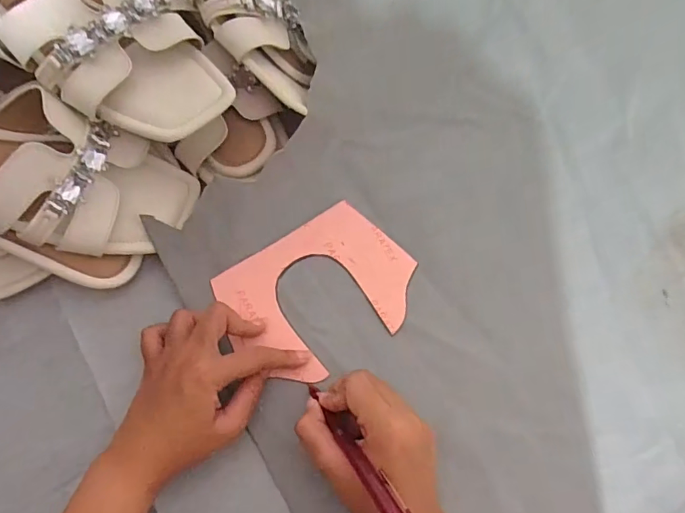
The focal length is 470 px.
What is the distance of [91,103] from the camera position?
30.6 cm

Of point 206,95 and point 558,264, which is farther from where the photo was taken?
point 558,264

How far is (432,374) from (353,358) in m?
0.059

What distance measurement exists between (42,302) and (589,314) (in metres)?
0.420

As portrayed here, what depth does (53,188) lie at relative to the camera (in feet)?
1.000

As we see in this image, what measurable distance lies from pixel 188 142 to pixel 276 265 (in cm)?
11.6

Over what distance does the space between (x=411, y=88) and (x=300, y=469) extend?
31.8 cm

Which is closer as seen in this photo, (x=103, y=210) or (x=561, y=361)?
(x=103, y=210)

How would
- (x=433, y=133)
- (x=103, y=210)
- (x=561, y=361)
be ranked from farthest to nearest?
(x=433, y=133)
(x=561, y=361)
(x=103, y=210)

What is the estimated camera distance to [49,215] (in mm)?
306

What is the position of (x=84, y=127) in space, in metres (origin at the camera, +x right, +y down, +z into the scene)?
(-0.175, -0.087, 0.316)

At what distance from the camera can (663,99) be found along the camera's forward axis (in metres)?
0.418

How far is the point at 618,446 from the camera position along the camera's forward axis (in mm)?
347

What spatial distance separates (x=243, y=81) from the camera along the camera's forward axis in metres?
0.366

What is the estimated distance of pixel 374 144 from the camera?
15.58 inches

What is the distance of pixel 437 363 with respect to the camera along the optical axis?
35.3 cm

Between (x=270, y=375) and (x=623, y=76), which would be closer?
(x=270, y=375)

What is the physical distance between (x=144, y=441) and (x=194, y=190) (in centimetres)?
18.7

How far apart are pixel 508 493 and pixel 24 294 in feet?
1.261

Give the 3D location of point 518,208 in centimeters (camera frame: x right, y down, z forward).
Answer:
(14.1, -3.8, 39.0)

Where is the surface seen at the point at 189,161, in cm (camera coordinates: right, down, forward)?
(-12.0, -7.4, 36.8)

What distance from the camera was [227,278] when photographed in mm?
364

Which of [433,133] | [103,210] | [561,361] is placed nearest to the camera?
[103,210]
